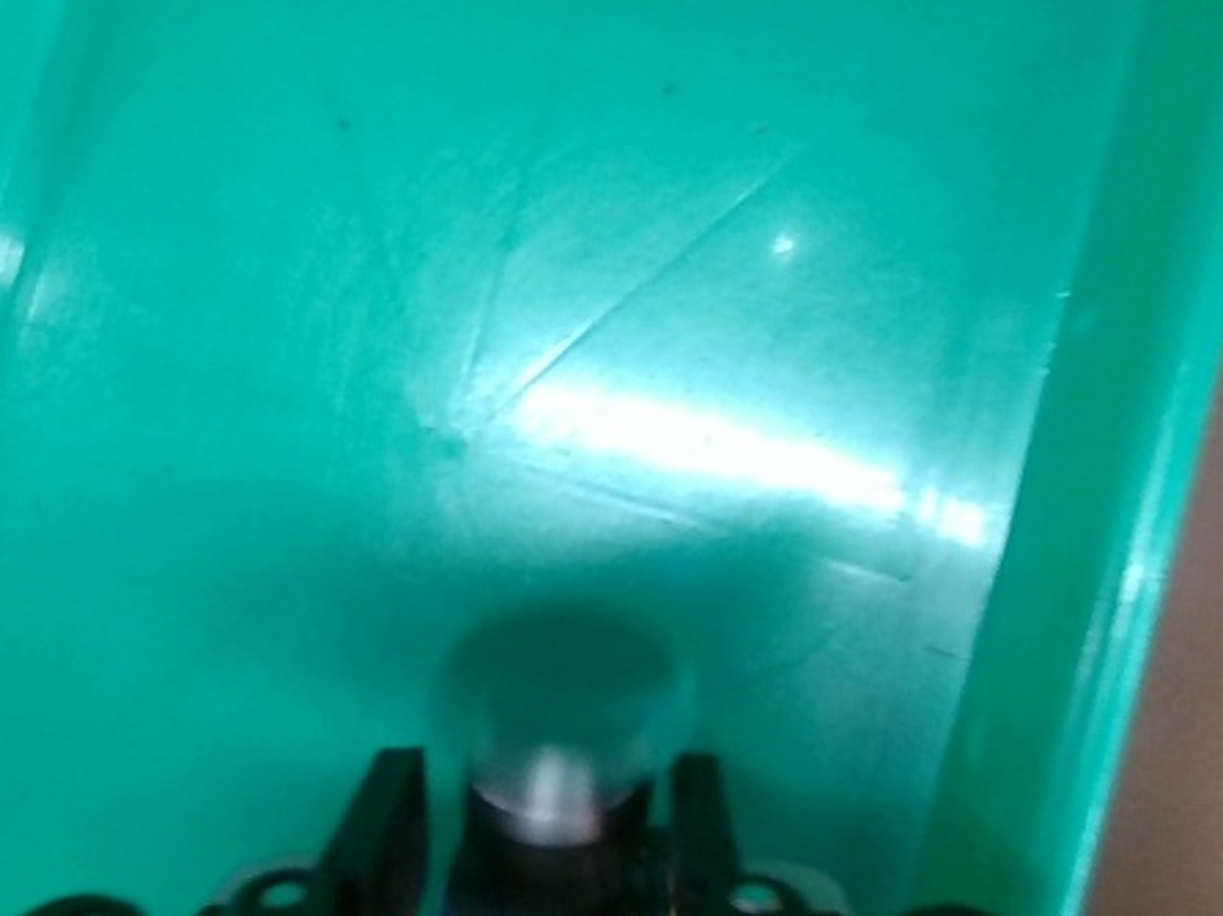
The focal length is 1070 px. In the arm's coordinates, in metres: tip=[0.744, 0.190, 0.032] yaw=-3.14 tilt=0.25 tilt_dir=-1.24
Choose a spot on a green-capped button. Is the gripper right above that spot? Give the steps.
Green-capped button: pixel (555, 717)
Where the gripper would land: (551, 818)
Gap right in the picture ≈ 0.002 m
Gap up in the picture ≈ 0.017 m
Picture right, in the arm's axes = (cos(yaw), sin(yaw)) = (cos(-3.14), sin(-3.14)) = (-1.000, -0.002)
Picture up, in the arm's axes = (-sin(yaw), cos(yaw)) = (0.002, -1.000)
Move = gap right × picture right + gap up × picture up = 0.002 × (-1.000, -0.002) + 0.017 × (0.002, -1.000) = (-0.002, -0.017) m
Target = tip + move = (0.744, 0.190) + (-0.002, -0.017) = (0.742, 0.173) m
Distance to move = √((-0.002)² + (-0.017)²) = 0.017 m
Lined up (within 0.02 m)? 0.017 < 0.02, so yes
